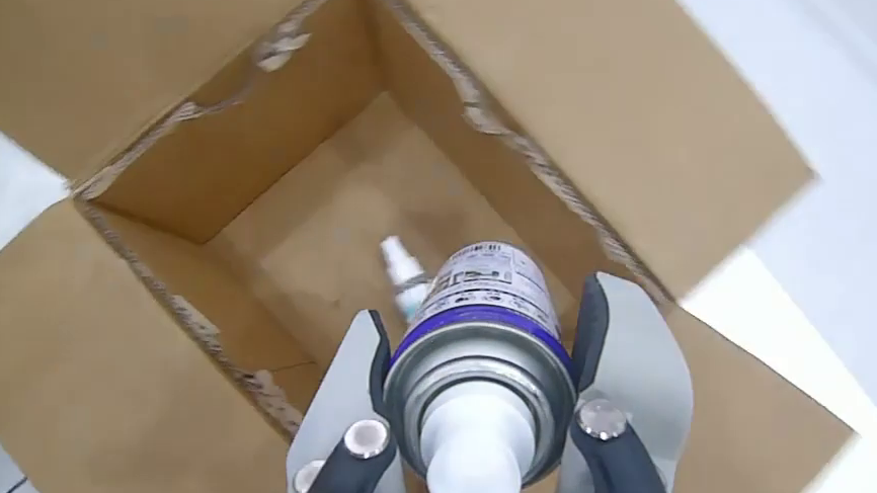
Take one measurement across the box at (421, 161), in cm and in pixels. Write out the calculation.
True size ≈ 45.0 cm
Edge pixels: (37, 220), (766, 110)
Apparent size = √((766 − 37)² + (220 − 110)²) = 737 px
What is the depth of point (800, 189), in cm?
31.1
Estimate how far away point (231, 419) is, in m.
0.281
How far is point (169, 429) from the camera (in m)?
0.276
